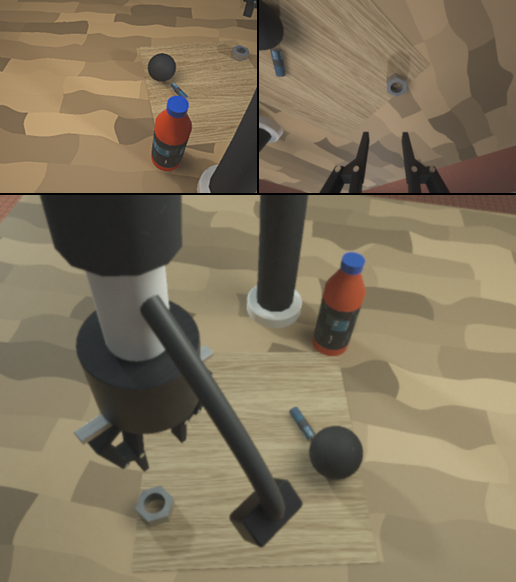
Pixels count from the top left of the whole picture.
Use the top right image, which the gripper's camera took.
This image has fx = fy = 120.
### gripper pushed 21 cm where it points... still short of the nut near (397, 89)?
No.

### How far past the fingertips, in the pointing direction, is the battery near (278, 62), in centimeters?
11.8 cm.

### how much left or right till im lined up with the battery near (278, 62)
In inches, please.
7.4 in left.

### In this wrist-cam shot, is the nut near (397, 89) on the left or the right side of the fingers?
Right.

